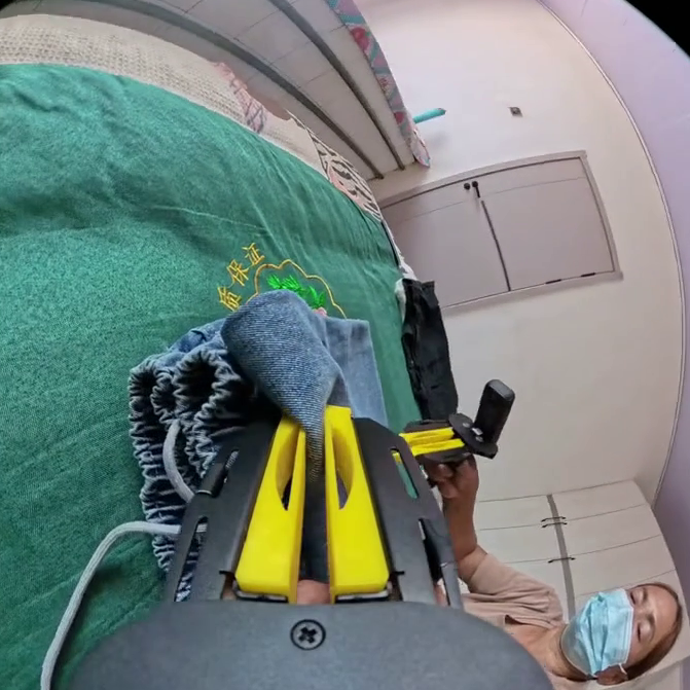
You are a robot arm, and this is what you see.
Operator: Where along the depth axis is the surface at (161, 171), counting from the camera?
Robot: 0.290 meters
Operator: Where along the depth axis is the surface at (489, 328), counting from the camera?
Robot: 2.853 meters
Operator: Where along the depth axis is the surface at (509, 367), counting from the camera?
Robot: 2.817 meters
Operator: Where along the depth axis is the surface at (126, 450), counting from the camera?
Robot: 0.170 meters
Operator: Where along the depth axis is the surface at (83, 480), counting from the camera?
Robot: 0.130 meters
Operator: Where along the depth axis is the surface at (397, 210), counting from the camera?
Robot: 2.822 meters
